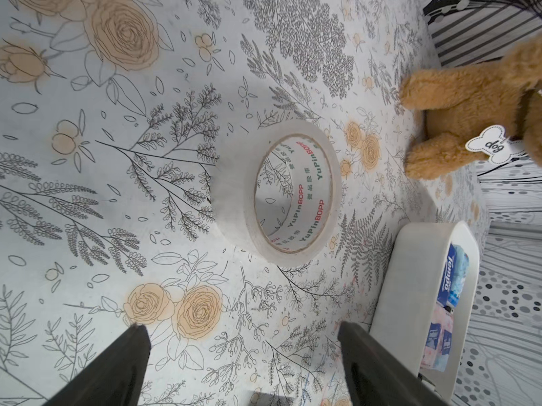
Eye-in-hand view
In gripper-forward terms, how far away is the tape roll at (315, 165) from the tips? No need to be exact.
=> Close to 5 inches.
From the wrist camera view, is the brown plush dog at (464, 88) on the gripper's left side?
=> no
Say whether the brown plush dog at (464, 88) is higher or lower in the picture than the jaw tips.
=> In the picture, the brown plush dog at (464, 88) appears higher than the jaw tips.
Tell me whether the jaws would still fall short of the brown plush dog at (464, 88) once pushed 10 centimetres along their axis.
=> yes
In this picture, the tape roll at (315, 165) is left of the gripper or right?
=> From what I can see, right.
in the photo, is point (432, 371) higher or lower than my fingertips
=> Point (432, 371) is lower in the photo.
